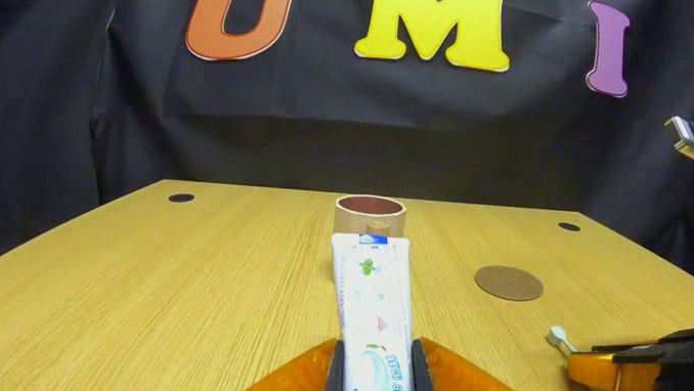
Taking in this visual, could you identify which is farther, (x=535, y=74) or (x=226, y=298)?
(x=535, y=74)

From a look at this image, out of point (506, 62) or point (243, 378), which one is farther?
point (506, 62)

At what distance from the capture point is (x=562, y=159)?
0.640m

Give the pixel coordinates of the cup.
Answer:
(370,212)

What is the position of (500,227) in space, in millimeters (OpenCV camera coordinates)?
(290, 68, 571)

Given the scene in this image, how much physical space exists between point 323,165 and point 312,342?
1.642 feet

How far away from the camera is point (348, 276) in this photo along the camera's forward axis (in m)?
0.137

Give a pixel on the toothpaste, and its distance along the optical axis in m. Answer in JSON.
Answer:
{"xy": [374, 337], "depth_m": 0.122}

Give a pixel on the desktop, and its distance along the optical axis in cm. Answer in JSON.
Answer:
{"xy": [138, 296], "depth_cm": 27.5}

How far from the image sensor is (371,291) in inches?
5.28

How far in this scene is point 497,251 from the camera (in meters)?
0.458

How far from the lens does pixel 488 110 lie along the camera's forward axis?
62.8 centimetres

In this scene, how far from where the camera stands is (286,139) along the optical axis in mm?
687

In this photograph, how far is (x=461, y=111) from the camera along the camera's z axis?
0.635 metres

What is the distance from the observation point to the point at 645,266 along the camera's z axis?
0.407 m

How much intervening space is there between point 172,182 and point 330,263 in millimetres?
529

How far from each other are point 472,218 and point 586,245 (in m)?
0.245

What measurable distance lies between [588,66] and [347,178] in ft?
2.127

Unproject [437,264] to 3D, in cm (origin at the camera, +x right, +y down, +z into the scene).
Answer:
(11.7, 10.2, 40.6)

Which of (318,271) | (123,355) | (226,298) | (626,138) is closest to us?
(123,355)
